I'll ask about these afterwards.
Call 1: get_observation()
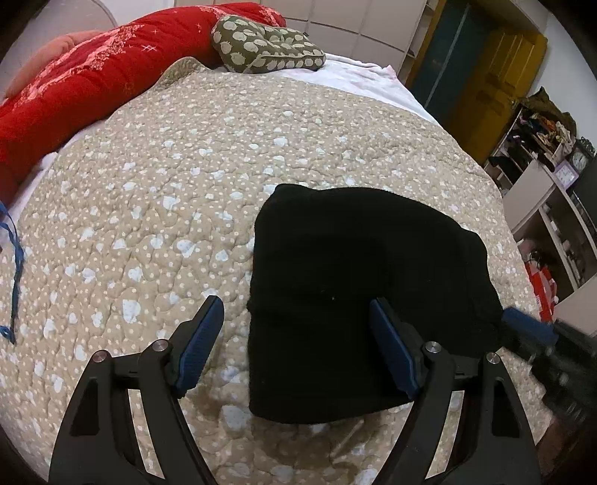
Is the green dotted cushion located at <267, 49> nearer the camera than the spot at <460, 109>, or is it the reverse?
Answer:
green dotted cushion located at <267, 49>
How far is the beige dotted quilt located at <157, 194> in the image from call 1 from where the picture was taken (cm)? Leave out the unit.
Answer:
18.7
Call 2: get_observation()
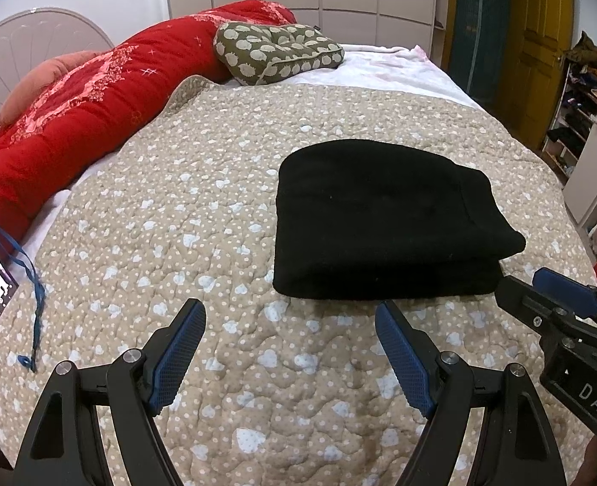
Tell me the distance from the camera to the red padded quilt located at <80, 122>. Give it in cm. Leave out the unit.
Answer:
29.7
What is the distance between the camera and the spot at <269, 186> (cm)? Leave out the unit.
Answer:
28.5
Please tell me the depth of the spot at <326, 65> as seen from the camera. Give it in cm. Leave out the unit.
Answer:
67.7
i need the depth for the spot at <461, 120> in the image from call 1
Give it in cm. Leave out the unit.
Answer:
204.6
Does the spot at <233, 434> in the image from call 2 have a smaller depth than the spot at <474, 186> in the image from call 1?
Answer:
Yes
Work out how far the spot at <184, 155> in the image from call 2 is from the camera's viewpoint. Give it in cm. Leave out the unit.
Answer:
34.6
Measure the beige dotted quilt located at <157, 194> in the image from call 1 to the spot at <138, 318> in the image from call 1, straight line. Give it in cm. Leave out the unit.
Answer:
11.8
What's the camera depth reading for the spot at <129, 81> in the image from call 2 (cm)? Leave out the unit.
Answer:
37.6
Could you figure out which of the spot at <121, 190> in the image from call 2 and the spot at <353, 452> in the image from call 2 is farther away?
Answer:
spot at <121, 190> in the image from call 2
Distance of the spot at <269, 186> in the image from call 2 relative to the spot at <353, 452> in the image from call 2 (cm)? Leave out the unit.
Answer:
26.1
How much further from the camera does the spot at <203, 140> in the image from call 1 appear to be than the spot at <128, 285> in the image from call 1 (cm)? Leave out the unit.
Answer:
11.8
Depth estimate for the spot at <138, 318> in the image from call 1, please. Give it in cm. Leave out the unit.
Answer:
12.7
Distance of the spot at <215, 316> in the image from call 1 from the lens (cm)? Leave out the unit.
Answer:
10.5
